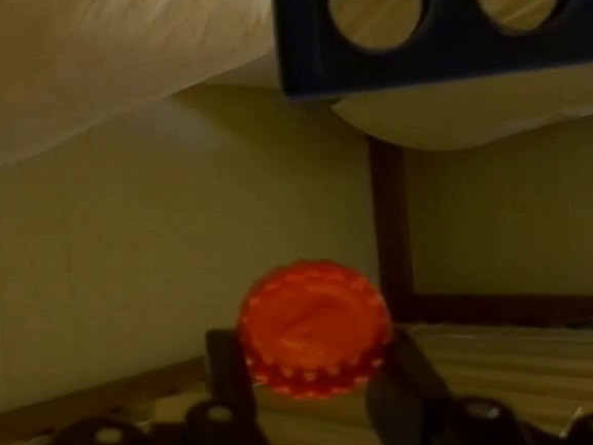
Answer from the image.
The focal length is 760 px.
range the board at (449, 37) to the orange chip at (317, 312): 7.8 cm.
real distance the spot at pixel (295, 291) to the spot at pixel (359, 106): 165.7 cm.
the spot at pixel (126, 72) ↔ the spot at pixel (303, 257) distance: 151.1 cm.
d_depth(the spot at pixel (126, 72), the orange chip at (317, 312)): 36.6 cm.
